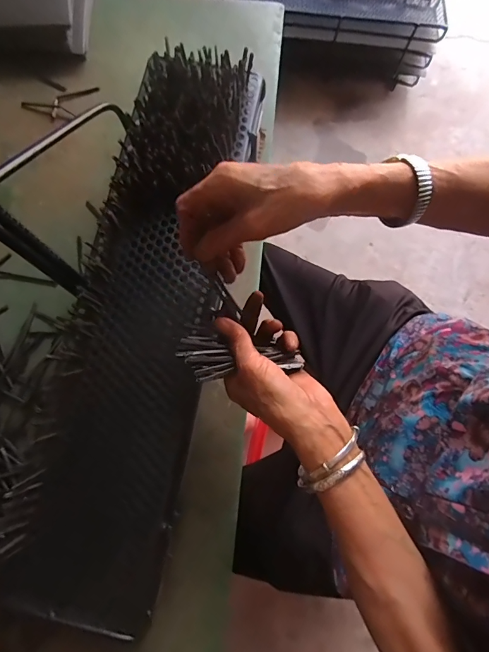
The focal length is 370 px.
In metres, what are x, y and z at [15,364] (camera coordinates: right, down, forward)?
(-0.278, 0.047, 0.449)

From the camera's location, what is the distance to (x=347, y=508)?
28.1 centimetres

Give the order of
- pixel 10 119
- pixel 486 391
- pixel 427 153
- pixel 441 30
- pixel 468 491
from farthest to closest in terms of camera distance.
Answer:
pixel 427 153 > pixel 441 30 > pixel 10 119 > pixel 486 391 > pixel 468 491

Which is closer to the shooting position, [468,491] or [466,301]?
[468,491]

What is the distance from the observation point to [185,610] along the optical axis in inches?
16.05

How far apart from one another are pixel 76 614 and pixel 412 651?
278 millimetres

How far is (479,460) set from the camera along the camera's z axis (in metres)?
0.289

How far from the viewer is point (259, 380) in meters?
0.305

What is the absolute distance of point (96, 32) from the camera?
1.825 feet

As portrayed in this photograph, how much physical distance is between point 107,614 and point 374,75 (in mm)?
1528

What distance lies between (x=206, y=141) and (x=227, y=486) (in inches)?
15.18

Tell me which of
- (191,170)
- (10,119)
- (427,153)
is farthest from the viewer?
(427,153)

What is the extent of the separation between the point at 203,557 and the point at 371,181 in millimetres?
427

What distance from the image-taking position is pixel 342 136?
129.9 centimetres

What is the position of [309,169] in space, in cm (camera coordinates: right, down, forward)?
(5.1, -12.2, 28.8)

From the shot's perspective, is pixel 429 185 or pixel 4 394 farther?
pixel 4 394

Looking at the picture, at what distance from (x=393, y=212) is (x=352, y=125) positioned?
118.7 centimetres

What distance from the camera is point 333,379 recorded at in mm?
564

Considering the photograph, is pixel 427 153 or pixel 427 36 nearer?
pixel 427 36

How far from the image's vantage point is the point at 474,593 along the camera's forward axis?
0.813 ft

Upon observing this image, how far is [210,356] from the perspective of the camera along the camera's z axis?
1.100 ft

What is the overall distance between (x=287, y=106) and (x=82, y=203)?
992 millimetres

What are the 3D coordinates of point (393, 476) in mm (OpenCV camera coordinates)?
(148, 150, 369)
